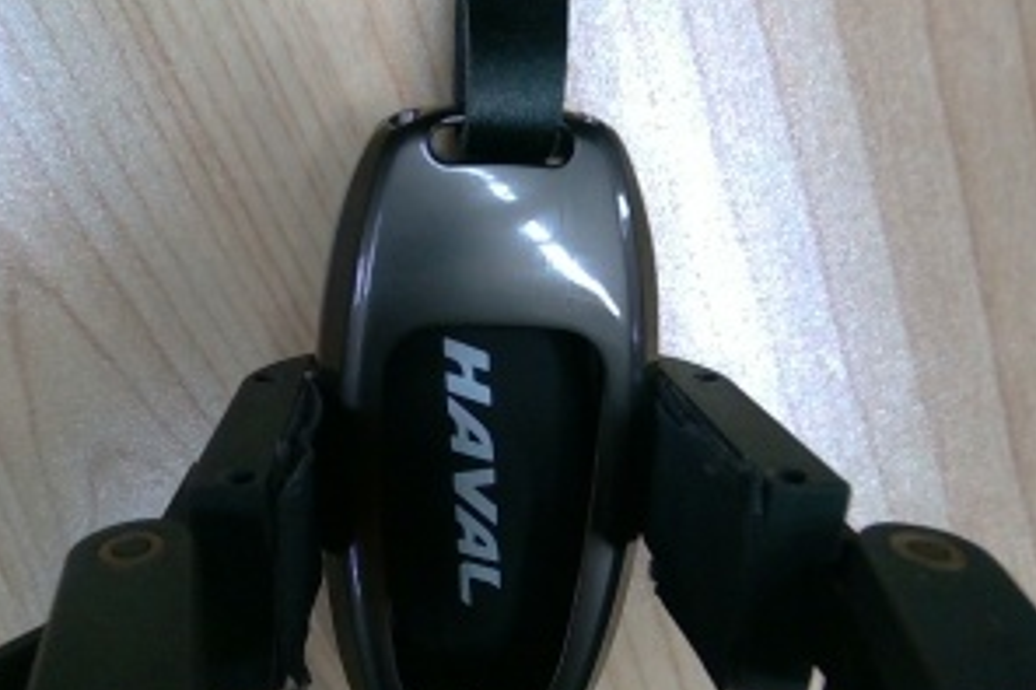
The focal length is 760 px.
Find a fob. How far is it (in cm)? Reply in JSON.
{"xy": [488, 316], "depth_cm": 7.4}
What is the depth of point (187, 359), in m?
0.108
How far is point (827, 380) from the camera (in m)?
0.108
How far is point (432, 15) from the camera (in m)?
0.095
